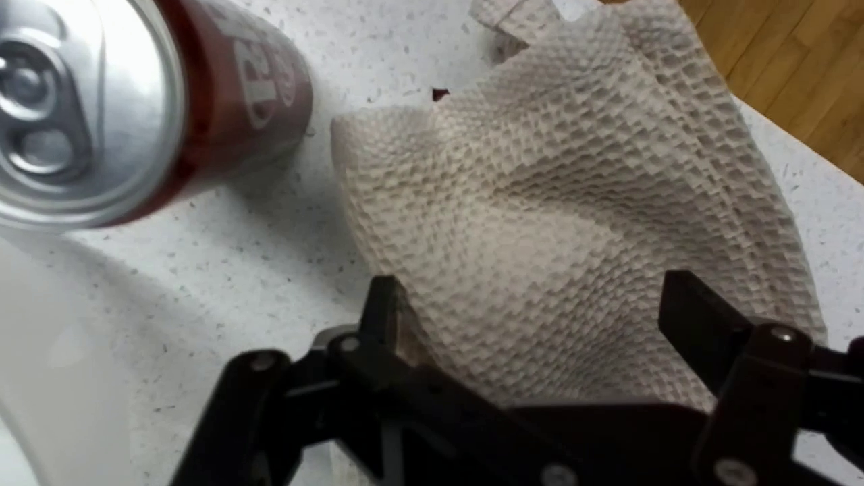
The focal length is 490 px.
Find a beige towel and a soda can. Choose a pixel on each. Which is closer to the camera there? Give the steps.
Beige towel: at (577, 179), depth ≈ 15.7 cm
Soda can: at (157, 86), depth ≈ 8.8 cm
Depths: 8.8 < 15.7
Closer to the camera: soda can
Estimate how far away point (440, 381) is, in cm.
9.3
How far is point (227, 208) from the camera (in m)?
0.196
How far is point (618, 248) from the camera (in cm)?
16.6
